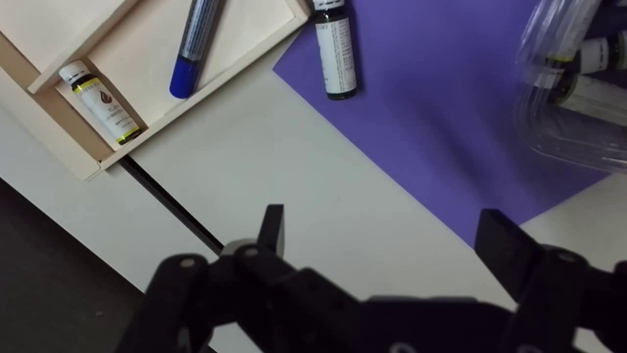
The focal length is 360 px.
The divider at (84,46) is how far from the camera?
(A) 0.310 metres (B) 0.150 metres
(A) 0.310 metres
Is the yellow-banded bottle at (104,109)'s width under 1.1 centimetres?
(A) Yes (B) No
(B) No
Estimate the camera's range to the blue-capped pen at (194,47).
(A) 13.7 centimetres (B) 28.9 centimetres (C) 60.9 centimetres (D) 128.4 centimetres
(B) 28.9 centimetres
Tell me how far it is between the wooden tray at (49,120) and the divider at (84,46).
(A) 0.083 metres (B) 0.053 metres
(A) 0.083 metres
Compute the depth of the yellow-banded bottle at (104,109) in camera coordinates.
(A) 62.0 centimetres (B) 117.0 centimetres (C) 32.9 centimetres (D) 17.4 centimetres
(C) 32.9 centimetres
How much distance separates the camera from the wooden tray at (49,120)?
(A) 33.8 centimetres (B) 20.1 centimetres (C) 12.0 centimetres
(A) 33.8 centimetres
